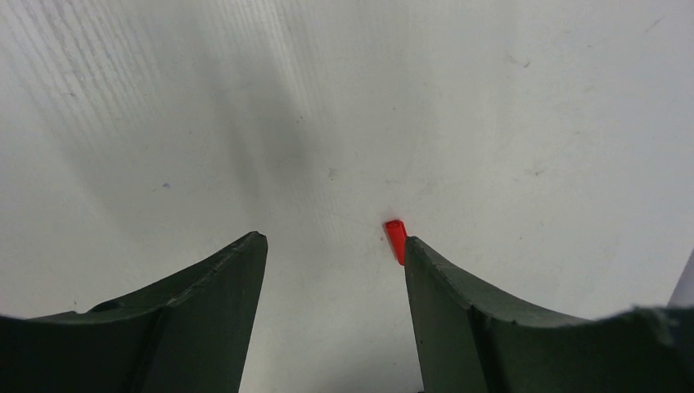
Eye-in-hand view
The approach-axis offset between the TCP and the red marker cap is 7 centimeters.
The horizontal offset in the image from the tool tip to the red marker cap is 4 centimeters to the right.
